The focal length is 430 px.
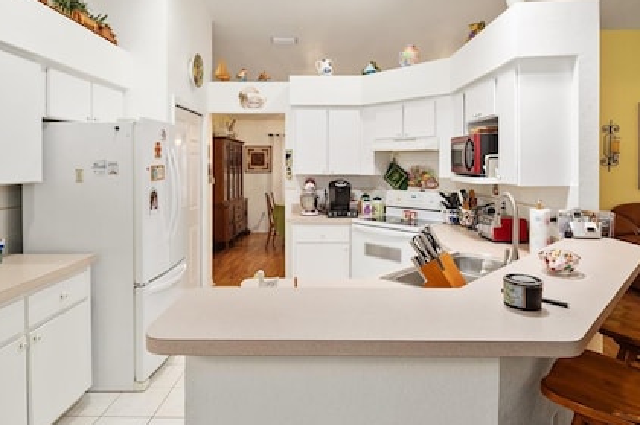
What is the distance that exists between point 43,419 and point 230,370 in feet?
5.51

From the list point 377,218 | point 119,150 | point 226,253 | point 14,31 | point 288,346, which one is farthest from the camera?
point 226,253

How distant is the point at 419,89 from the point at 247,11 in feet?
7.13

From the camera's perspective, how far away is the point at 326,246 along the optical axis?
15.1 ft

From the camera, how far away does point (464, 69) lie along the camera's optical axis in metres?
3.54

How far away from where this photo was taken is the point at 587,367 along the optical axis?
1.46 meters

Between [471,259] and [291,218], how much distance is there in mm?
2253

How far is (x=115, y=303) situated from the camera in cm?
282

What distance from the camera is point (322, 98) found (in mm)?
4808

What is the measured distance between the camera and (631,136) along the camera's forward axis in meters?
4.92

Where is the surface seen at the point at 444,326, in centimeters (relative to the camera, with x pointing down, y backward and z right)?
(31, -123, 34)

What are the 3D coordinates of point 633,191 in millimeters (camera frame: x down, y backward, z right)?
(-263, -4958, 3635)

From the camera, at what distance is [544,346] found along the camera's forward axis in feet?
3.75

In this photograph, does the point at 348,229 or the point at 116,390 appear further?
the point at 348,229

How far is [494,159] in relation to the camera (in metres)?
3.06

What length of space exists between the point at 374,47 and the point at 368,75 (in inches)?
31.6

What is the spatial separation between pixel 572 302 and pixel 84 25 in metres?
3.28

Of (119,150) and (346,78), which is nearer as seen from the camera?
(119,150)

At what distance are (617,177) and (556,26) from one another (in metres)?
3.20

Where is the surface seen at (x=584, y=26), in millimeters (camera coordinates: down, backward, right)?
(-1143, -2521, 1621)

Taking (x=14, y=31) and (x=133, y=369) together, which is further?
(x=133, y=369)

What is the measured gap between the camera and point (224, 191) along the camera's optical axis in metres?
7.29

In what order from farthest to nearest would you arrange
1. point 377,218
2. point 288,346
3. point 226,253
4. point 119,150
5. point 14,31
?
point 226,253 > point 377,218 > point 119,150 > point 14,31 > point 288,346
